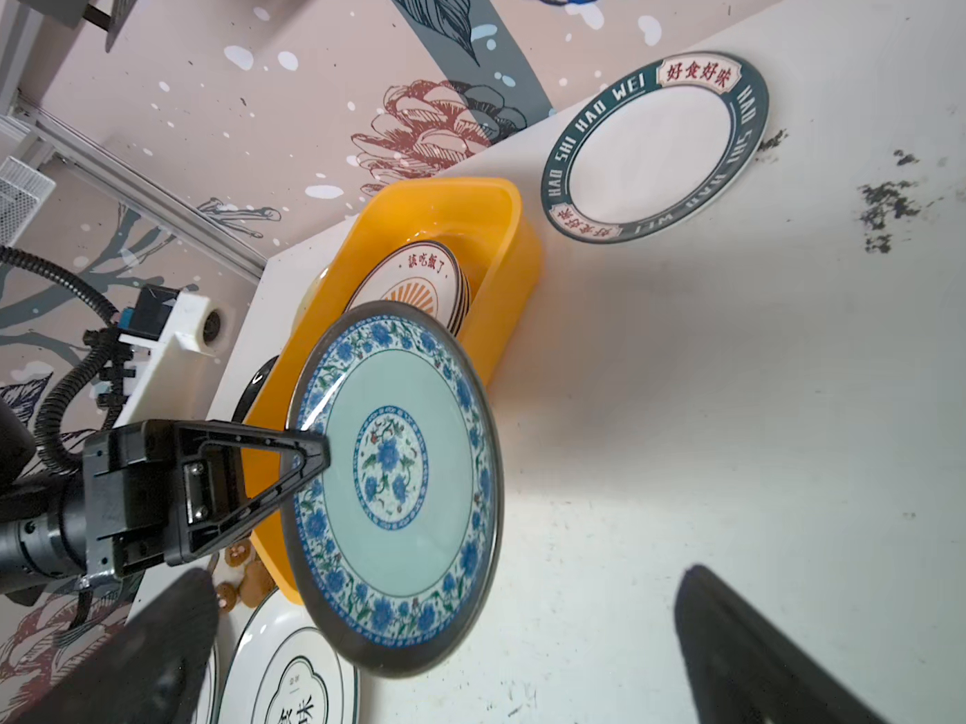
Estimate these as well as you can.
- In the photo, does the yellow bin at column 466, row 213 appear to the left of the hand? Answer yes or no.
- No
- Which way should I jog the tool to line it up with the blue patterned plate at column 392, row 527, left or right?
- For the blue patterned plate at column 392, row 527, it's left.
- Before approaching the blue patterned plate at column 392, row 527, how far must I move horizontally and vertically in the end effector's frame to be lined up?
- Go 2.4cm to the left and 9.2cm down.
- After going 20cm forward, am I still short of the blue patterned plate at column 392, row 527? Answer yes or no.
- No
